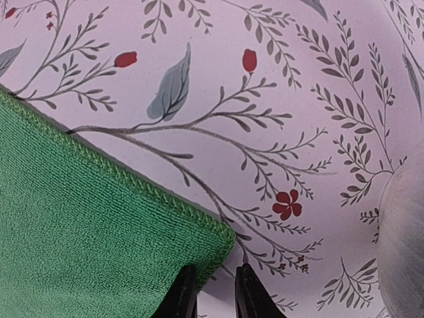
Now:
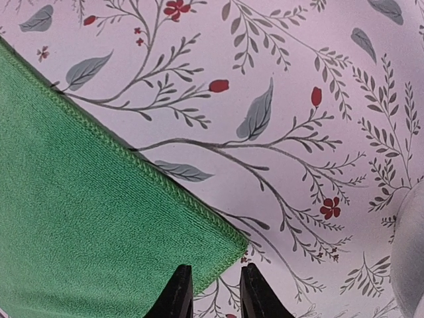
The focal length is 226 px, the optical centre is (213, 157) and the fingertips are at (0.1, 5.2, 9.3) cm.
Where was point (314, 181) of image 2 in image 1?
[258, 170]
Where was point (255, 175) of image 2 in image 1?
[176, 166]
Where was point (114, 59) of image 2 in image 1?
[26, 48]
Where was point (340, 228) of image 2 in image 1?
[304, 230]
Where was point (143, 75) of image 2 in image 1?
[50, 60]
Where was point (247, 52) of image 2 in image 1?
[159, 18]
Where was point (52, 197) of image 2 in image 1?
out of view
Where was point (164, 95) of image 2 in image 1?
[68, 78]
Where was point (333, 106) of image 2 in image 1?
[274, 72]
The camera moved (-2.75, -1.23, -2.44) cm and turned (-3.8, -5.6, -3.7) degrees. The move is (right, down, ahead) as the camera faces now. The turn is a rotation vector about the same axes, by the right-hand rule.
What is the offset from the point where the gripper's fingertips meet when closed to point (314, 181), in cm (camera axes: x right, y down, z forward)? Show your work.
In image 1: (258, 170)
Lens distortion: too large to triangulate
Depth by eye ≈ 11.4 cm
Right of the camera ≈ 5.5 cm
Down from the camera ≈ 1.3 cm
From the fingertips = (right, down, depth) − fingertips = (5.5, 1.3, 11.4) − (0.1, 5.2, 9.3) = (5.4, -3.9, 2.1) cm
Between the fingers? no
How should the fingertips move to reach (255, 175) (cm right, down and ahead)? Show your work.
In image 1: (176, 166)
Lens distortion: small
With the camera's turn undone = (176, 166) rotated by (3.8, 5.6, 3.7) degrees = (198, 149)
Disparity in x = 198 − 255 = -57 px
Pixels from centre = 198 − 213 = -15 px
Depth = (focal length × move right − pixels from centre × move ahead) / disparity = (226 × (-2.75) − (-15) × (-2.44)) / (-57) = (-621.5 − 36.6) / (-57) = -658.1 / (-57) = 11.5 cm
Right of the camera = (x − centre x) × depth / focal length = (255 − 213) × 11.5 / 226 = 2.1 cm
Down from the camera = (y − centre y) × depth / focal length = (175 − 157) × 11.5 / 226 = 0.9 cm
From the fingertips = (right, down, depth) − fingertips = (2.1, 0.9, 11.5) − (0.1, 5.2, 9.3) = (2.0, -4.3, 2.2) cm
Between the fingers? no
